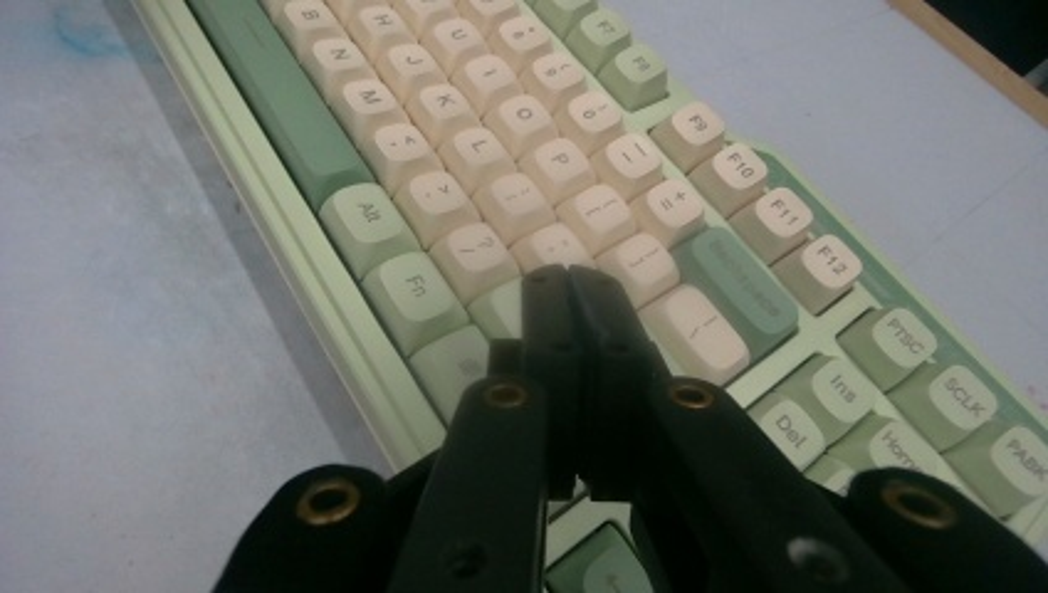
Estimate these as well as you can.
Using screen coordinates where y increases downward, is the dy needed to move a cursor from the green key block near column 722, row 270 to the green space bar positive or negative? negative
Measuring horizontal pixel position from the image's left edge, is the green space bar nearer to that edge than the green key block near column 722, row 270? yes
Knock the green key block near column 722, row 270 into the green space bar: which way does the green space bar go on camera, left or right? left
